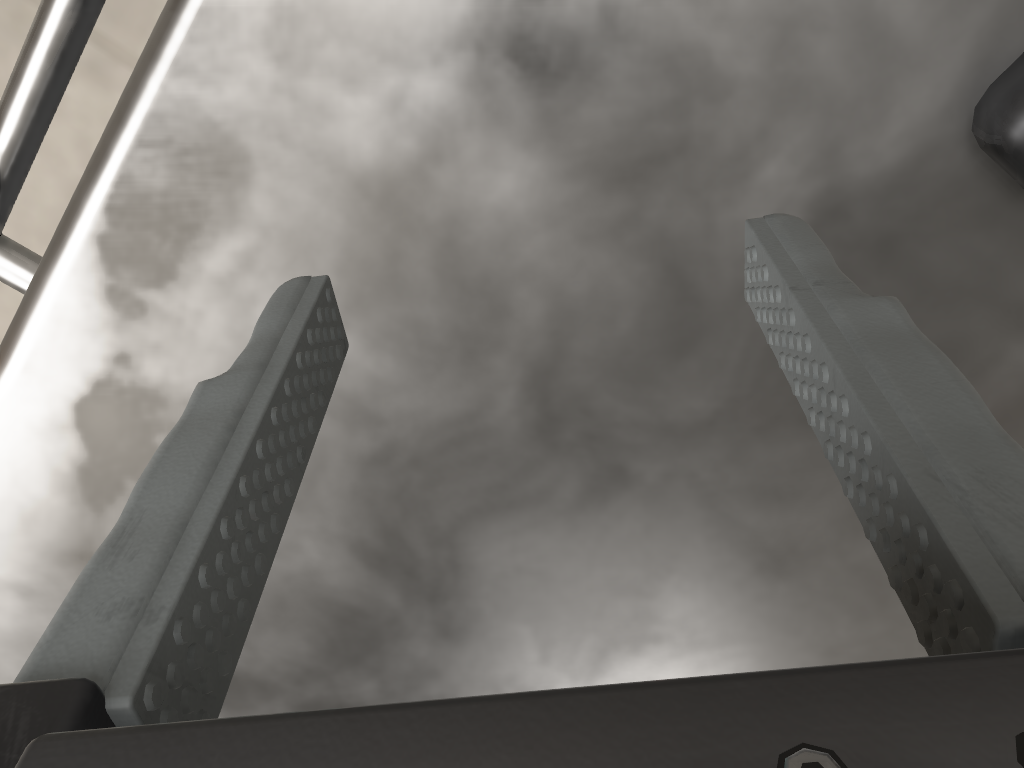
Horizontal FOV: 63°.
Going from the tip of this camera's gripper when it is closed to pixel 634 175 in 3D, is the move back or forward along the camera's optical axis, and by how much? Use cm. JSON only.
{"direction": "forward", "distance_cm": 7.3}

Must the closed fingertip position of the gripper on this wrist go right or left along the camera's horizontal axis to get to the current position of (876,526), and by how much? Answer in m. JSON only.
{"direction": "right", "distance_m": 0.040}

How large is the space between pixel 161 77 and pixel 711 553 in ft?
0.799

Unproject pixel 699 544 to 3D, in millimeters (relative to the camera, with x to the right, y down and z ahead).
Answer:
(71, 61, 315)

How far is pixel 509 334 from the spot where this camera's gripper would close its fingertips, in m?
0.101

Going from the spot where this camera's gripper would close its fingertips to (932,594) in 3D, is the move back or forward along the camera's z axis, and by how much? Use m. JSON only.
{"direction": "back", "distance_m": 0.078}

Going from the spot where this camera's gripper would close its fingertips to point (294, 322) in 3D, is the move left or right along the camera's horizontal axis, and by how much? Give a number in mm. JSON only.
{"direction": "left", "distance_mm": 44}

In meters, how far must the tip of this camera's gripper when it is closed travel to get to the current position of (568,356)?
0.107

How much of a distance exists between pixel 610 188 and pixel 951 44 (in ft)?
0.315

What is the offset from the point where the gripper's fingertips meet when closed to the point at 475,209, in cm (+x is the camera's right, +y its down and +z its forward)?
(-1.6, -3.2, 7.9)

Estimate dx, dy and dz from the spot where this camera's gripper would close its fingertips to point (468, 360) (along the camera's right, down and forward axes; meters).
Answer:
(-0.019, 0.012, 0.106)

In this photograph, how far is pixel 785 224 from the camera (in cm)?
15.2

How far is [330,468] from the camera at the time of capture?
29.7 cm

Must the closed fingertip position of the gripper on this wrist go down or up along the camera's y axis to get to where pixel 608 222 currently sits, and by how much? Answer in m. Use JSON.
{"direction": "up", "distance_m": 0.028}

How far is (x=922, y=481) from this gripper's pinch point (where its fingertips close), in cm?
9.1

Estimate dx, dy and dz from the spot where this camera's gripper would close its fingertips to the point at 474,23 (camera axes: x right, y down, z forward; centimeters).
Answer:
(-1.5, -7.5, 5.2)

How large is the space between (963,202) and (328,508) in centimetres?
23.1

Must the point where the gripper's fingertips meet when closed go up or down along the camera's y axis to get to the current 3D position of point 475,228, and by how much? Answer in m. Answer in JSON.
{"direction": "up", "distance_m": 0.027}

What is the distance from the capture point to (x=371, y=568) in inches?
12.71

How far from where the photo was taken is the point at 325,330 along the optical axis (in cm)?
15.8
